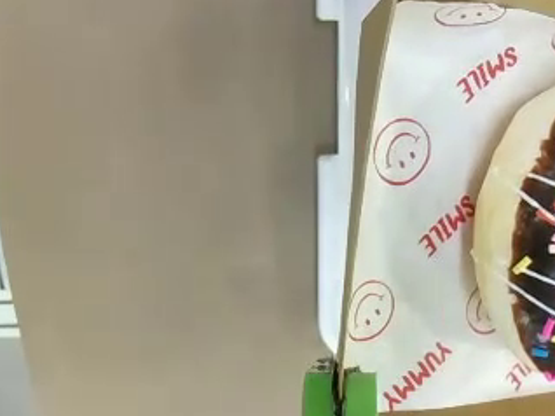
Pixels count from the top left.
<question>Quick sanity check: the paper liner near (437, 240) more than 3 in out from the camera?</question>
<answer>Yep</answer>
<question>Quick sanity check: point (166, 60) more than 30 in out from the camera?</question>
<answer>Nope</answer>
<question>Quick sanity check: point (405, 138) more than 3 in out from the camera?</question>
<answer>Yep</answer>
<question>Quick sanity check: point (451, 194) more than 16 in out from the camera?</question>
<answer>Nope</answer>
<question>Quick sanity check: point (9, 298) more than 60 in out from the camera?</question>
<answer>Nope</answer>
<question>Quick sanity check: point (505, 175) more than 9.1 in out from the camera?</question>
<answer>Nope</answer>
